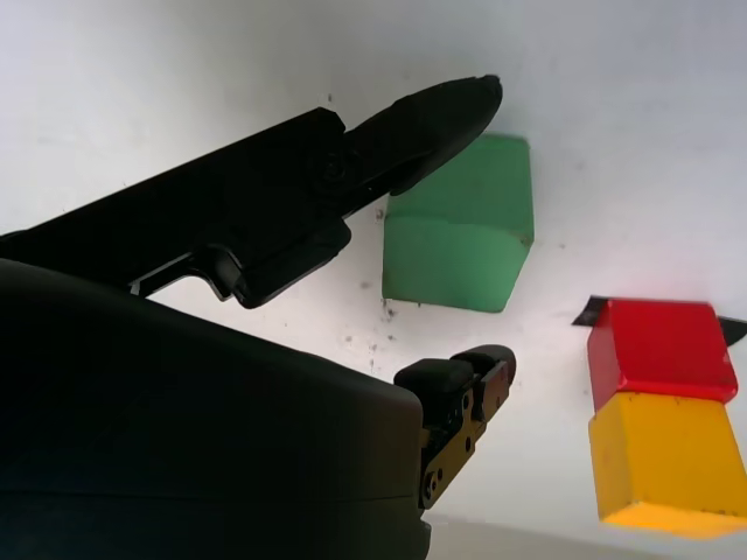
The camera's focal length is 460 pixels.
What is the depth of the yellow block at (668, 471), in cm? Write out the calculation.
Physical size ≈ 5.9 cm
Opposite edges: (668, 396), (668, 531)
Size in pixels = 531 − 396 = 135 px
Depth = focal length × physical size ÷ size in pixels = 460 × 5.9 ÷ 135 = 20.1 cm
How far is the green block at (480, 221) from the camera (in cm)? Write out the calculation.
Physical size ≈ 4.5 cm
Opposite edges: (388, 210), (533, 228)
Size in pixels = √((533 − 388)² + (228 − 210)²) = 146 px
Depth = focal length × physical size ÷ size in pixels = 460 × 4.5 ÷ 146 = 14.2 cm
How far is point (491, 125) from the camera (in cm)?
16.7
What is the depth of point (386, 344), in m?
0.308
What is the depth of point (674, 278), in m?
0.215
